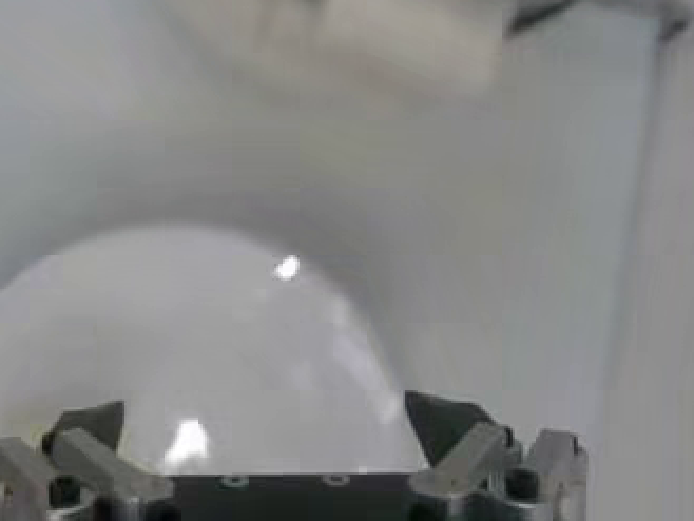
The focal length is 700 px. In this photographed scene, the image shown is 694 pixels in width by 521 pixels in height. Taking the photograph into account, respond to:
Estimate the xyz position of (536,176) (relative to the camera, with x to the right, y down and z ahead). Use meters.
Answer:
(0.142, -0.065, 0.559)

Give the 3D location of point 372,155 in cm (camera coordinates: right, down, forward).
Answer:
(1.6, -7.5, 49.9)

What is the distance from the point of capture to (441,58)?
0.293 metres

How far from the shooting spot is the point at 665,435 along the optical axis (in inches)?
21.31

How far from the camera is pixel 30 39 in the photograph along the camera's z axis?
39.9 centimetres

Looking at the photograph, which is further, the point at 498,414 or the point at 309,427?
the point at 498,414

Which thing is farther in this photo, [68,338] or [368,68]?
[68,338]

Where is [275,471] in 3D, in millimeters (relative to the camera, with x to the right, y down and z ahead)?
(-49, 140, 461)

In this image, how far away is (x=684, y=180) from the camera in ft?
1.876

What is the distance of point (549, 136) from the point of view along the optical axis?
56.5 centimetres

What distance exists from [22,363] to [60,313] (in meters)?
0.037

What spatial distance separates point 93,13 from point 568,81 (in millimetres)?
365

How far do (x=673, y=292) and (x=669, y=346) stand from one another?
0.041m

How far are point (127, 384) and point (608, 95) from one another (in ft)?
1.429

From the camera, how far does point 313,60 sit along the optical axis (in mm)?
331

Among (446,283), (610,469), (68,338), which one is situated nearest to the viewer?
(68,338)

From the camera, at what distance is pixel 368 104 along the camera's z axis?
0.499 metres

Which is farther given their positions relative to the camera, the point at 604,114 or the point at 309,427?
the point at 604,114

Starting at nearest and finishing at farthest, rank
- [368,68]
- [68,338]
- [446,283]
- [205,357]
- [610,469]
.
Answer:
1. [368,68]
2. [68,338]
3. [205,357]
4. [446,283]
5. [610,469]

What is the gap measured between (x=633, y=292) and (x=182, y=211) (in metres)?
0.367

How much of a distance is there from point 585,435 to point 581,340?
0.074 m

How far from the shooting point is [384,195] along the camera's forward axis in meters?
0.504

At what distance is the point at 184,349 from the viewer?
43.5cm
